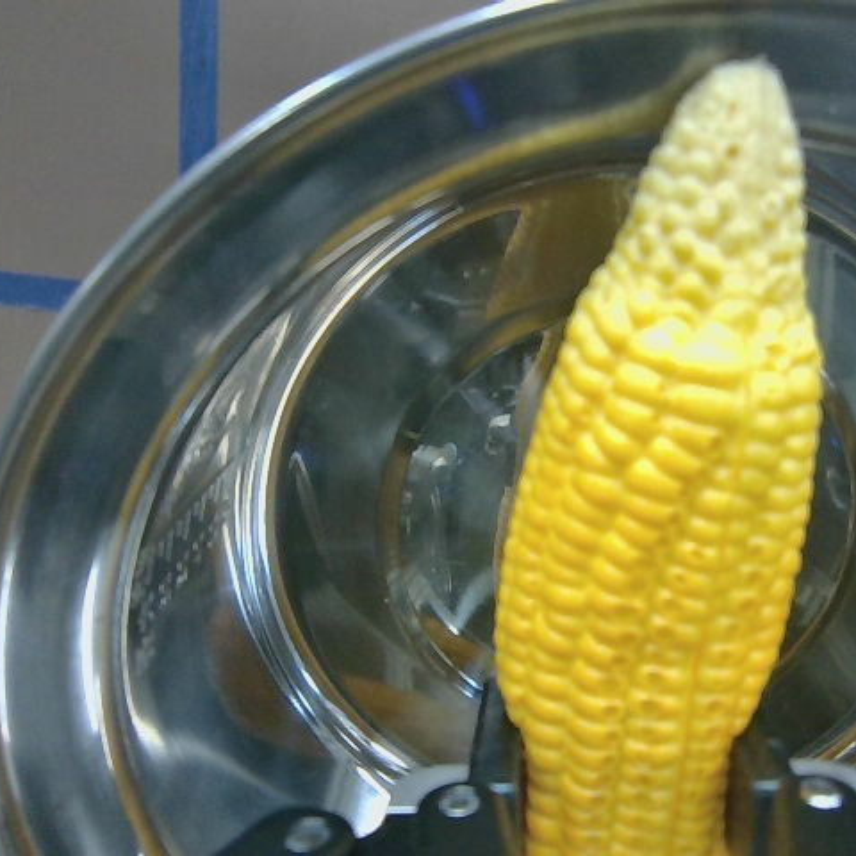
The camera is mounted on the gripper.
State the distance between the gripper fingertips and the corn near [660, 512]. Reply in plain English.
Straight-line range from the fingertips to the corn near [660, 512]: 72 mm.

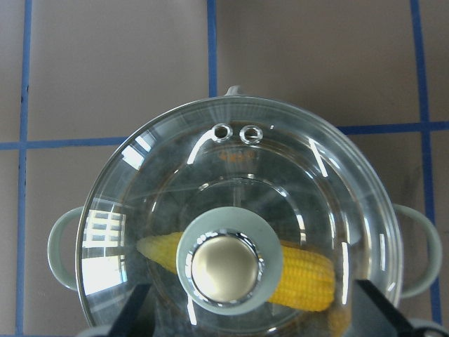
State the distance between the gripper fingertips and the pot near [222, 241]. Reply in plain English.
Straight-line range from the fingertips to the pot near [222, 241]: 28 mm.

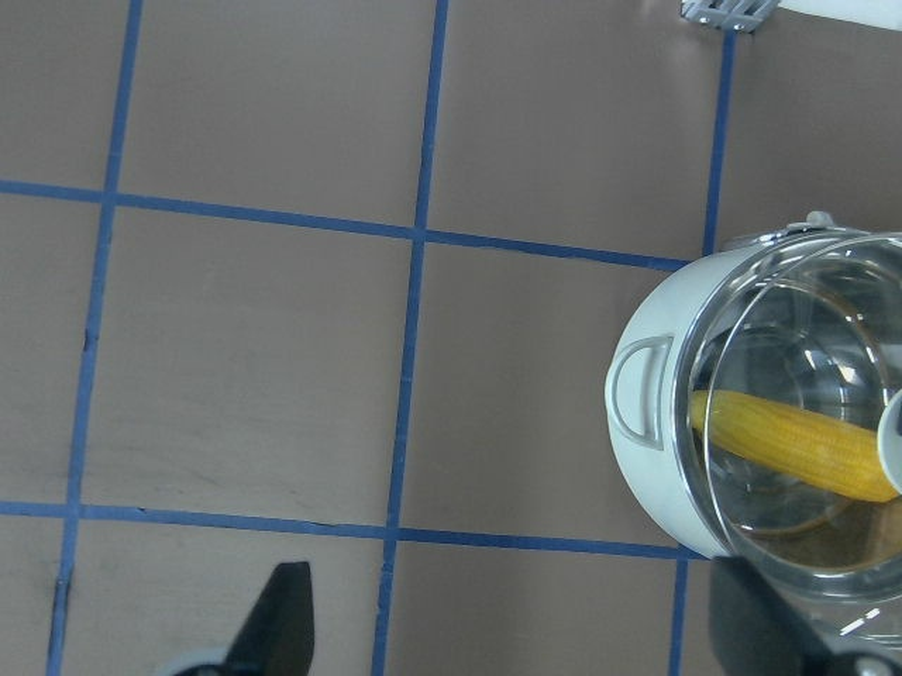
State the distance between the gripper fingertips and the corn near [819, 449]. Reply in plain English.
Straight-line range from the fingertips to the corn near [819, 449]: 390 mm.

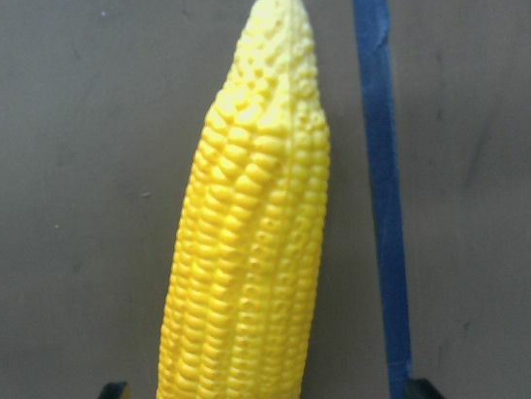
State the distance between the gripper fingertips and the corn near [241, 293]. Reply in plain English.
Straight-line range from the fingertips to the corn near [241, 293]: 51 mm.

